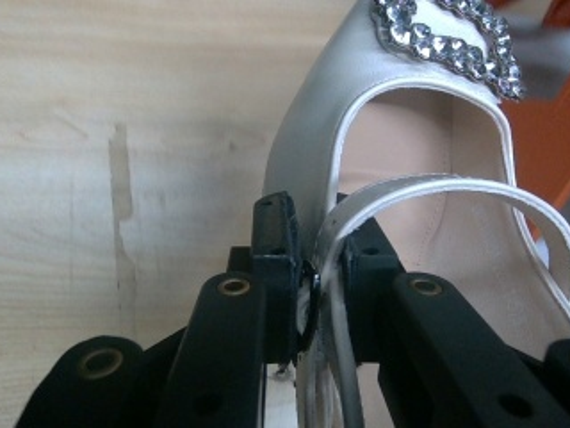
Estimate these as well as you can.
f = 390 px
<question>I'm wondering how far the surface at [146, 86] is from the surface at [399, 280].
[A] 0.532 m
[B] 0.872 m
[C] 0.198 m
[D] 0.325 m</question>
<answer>C</answer>
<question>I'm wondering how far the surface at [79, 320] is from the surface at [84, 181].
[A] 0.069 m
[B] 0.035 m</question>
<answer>A</answer>
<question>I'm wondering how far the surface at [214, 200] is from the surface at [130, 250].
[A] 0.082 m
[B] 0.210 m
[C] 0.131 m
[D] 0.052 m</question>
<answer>D</answer>
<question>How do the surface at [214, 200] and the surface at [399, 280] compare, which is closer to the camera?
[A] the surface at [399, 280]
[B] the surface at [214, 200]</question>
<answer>A</answer>
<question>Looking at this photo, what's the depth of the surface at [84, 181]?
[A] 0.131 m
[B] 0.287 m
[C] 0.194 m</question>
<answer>C</answer>
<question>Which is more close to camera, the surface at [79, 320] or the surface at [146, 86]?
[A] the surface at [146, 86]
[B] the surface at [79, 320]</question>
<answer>B</answer>
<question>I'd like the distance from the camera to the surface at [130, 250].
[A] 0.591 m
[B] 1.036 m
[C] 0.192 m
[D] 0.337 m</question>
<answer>C</answer>
